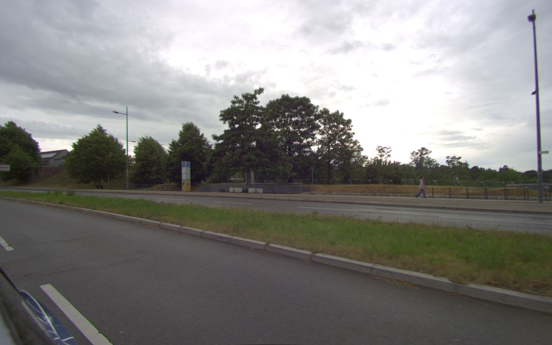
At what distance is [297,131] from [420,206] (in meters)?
31.7

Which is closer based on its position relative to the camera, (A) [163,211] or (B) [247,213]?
(B) [247,213]

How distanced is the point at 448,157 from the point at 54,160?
104 metres

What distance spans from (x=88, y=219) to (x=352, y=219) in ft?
30.3

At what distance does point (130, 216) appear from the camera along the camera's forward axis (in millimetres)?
9898

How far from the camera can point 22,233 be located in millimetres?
7958

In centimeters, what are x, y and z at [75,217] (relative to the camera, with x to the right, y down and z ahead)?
(-745, 170, 1086)

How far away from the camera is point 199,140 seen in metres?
38.6

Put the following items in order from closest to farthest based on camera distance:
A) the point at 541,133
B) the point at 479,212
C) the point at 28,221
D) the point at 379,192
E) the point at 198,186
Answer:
the point at 28,221 < the point at 479,212 < the point at 541,133 < the point at 379,192 < the point at 198,186

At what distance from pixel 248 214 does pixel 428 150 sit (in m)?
55.9

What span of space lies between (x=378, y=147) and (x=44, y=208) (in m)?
56.5

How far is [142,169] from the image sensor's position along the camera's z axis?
48002mm

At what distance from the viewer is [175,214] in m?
10.4

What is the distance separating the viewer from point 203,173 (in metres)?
38.2

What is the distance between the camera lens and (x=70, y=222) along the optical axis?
9891mm

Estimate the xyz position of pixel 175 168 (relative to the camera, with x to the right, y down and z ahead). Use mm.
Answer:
(-12478, -405, 37286)

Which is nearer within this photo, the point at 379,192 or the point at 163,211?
the point at 163,211

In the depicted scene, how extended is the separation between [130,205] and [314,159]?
29985mm

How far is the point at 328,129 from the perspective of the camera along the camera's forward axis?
48241 millimetres

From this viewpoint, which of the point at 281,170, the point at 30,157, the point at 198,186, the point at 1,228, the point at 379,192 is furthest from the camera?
the point at 30,157

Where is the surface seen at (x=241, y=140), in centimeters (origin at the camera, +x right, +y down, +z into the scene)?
(-323, -315, 3010)

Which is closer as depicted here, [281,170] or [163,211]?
[163,211]

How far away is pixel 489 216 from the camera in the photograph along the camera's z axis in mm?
10384
